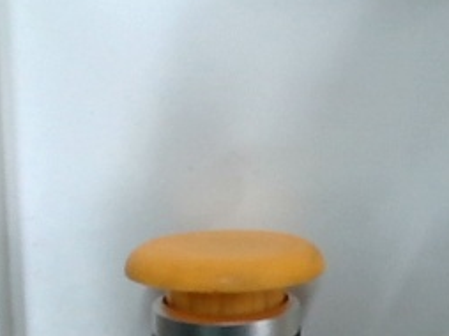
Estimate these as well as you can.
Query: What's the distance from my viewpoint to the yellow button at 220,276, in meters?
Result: approximately 0.138 meters
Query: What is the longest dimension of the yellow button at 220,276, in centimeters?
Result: approximately 4.0 centimeters
